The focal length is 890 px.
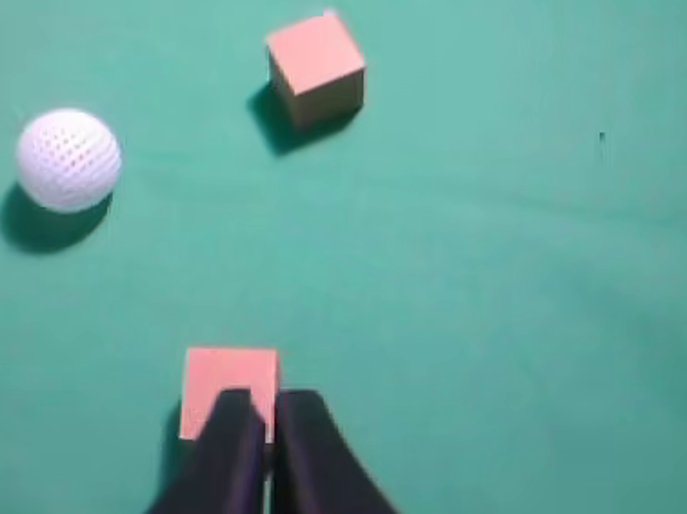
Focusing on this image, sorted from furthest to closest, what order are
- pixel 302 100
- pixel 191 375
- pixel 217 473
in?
pixel 302 100
pixel 191 375
pixel 217 473

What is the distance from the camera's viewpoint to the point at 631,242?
348mm

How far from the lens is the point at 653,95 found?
372 mm

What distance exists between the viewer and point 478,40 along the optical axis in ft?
1.259

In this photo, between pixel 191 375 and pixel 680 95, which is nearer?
pixel 191 375

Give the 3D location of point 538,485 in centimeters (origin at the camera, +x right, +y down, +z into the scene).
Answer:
(6.5, 7.6, 31.5)

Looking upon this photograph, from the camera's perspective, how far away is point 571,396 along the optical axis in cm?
32.6

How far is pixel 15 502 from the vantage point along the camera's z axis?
1.026ft

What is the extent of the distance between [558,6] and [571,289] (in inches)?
5.14

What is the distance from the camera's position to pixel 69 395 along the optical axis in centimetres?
32.6

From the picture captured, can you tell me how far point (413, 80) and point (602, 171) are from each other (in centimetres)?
8.4

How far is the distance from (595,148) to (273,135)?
0.422 ft

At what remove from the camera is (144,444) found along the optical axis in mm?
320

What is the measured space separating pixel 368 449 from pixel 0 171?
7.37 inches

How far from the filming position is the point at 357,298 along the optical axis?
34.0 cm

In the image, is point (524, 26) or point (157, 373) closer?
point (157, 373)

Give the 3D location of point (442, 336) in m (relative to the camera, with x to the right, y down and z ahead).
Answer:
(0.036, 0.029, 0.334)

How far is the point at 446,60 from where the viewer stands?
0.380 metres

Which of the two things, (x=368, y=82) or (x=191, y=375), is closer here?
(x=191, y=375)

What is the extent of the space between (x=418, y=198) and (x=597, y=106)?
0.275 ft

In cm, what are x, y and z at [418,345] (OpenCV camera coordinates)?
(2.7, 3.2, 33.3)

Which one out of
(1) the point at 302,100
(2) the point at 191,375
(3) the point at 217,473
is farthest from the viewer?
(1) the point at 302,100

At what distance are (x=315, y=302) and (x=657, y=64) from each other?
174 millimetres
